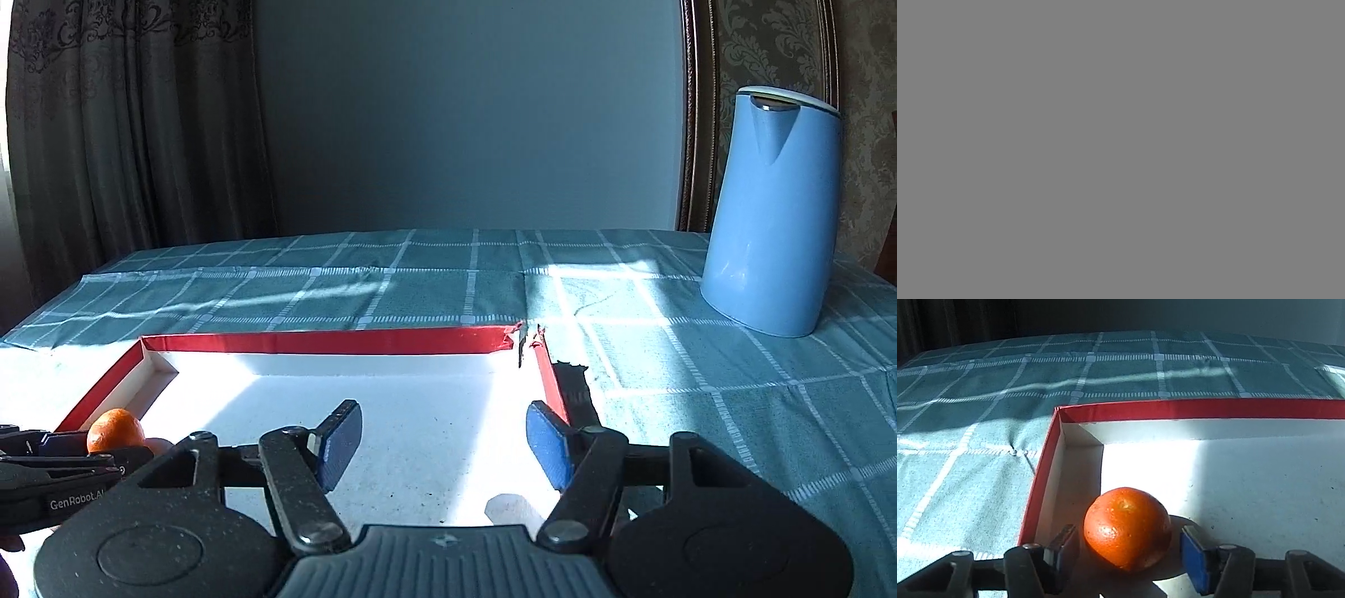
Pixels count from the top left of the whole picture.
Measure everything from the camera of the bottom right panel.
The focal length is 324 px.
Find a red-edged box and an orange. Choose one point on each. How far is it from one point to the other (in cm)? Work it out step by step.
Red-edged box: at (1207, 406), depth ≈ 24.5 cm
Orange: at (1127, 527), depth ≈ 14.3 cm
Offset in the image plane ≈ 9.4 cm
Depth offset = 24.5 − 14.3 = 10.2 cm
Straight-line distance = √(offset in the image plane² + depth offset²) = √(9.4² + 10.2²) = 13.9 cm
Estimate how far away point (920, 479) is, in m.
0.22
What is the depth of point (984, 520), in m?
0.18
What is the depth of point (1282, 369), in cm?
39.8
